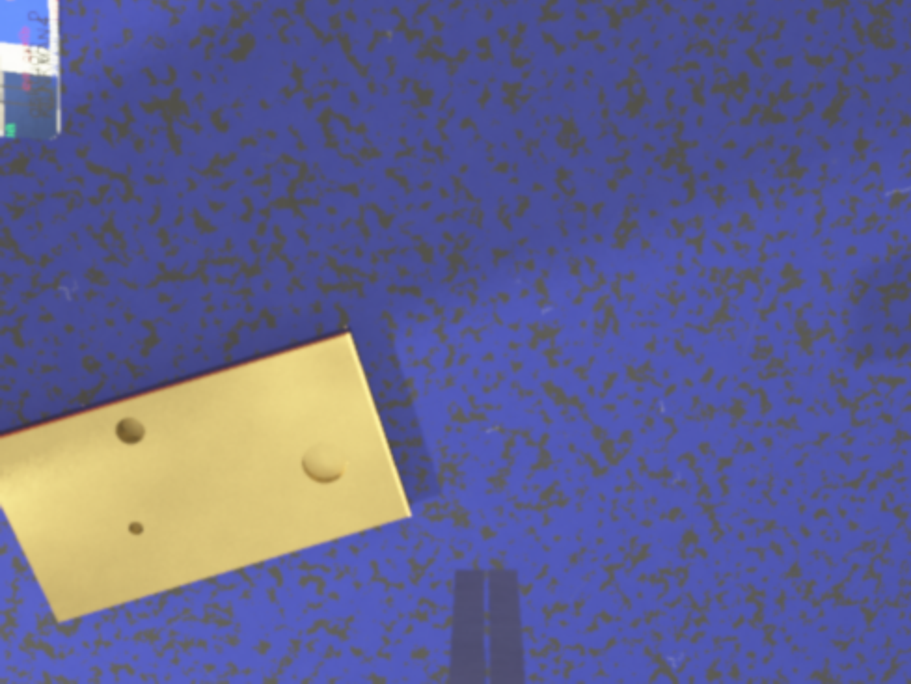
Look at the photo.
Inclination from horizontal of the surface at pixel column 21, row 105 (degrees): 0
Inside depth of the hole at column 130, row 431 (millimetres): 6
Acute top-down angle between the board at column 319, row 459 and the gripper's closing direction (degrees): 15
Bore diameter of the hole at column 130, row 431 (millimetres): 8
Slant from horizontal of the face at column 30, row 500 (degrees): 0
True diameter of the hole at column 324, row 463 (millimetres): 13
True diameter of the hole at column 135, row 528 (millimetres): 4
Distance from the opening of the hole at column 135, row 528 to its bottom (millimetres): 3
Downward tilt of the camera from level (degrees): 75
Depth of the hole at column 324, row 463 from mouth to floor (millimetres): 4
